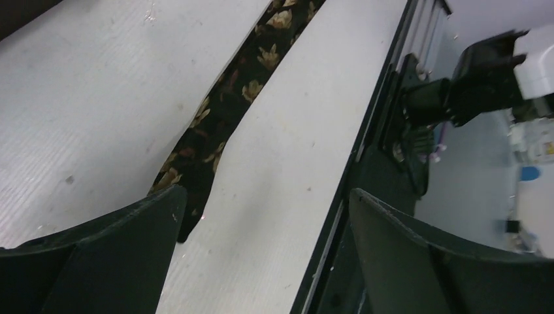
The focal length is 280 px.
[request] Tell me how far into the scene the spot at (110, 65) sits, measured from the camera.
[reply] 20.7 cm.
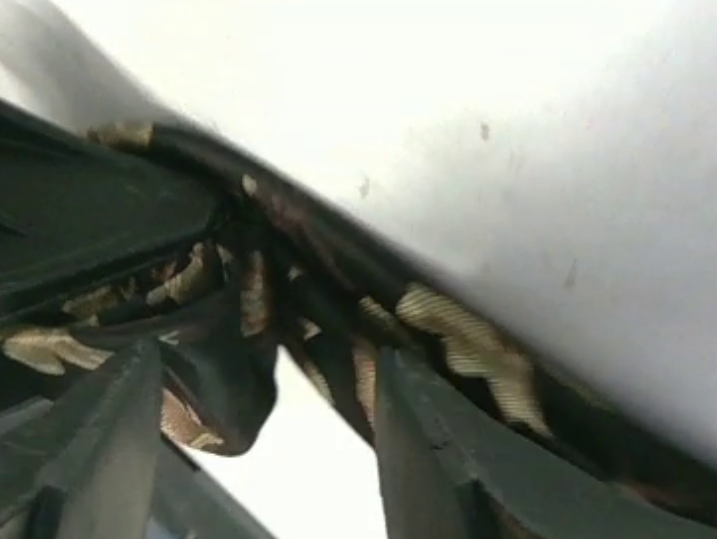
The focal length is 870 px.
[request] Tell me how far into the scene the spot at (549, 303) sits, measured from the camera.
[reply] 13.8 cm.
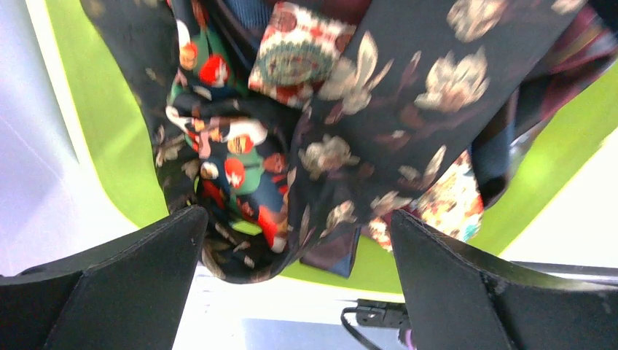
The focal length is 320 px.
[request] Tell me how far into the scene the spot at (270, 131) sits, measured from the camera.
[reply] 17.5 cm.
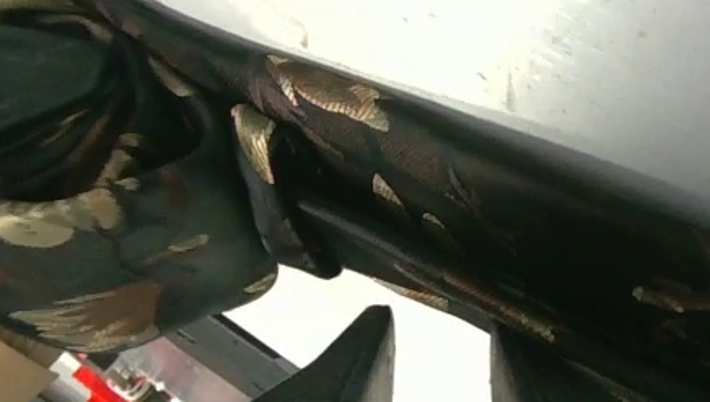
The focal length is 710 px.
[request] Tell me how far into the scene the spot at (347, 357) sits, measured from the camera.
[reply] 11.0 cm.
